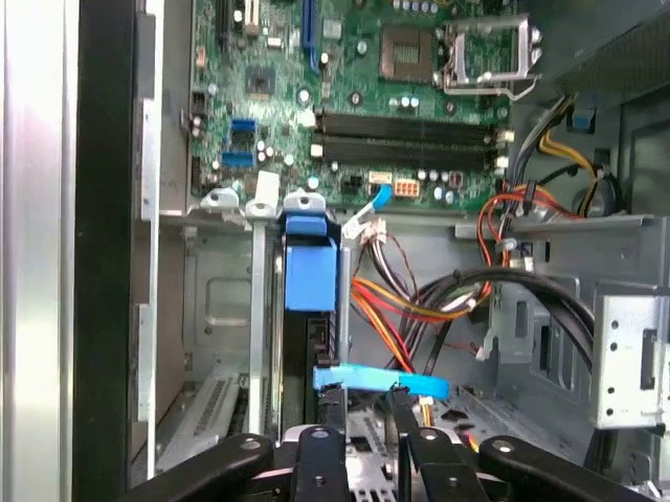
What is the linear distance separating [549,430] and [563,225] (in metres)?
0.14

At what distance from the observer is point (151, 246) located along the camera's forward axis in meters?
0.16

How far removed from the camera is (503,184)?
12.73 inches

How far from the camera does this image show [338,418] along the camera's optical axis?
0.14 metres

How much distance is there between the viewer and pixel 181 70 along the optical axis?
0.28 meters

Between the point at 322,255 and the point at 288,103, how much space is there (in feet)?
0.59

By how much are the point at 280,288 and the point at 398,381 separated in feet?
0.21

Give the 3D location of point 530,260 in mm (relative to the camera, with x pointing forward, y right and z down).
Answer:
(295, 140, 3)

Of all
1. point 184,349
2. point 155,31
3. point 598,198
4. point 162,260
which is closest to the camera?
point 155,31

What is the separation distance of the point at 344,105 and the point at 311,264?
0.18 meters

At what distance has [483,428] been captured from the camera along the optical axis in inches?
10.98

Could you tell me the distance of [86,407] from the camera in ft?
0.48

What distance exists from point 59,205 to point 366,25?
0.27 metres

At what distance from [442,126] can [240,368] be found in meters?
0.25

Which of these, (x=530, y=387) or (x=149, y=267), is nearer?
(x=149, y=267)

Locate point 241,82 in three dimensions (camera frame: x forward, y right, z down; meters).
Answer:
(0.305, -0.069, -0.129)

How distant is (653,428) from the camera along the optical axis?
19.7 centimetres

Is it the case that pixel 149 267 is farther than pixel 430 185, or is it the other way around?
pixel 430 185

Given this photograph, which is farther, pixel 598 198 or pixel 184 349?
pixel 598 198

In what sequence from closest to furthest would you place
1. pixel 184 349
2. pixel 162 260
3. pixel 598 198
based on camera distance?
pixel 162 260 < pixel 184 349 < pixel 598 198

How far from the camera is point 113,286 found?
0.15 meters

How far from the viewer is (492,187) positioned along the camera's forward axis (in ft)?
1.09

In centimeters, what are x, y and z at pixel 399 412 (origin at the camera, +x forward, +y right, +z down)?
(13.5, 2.1, 5.1)
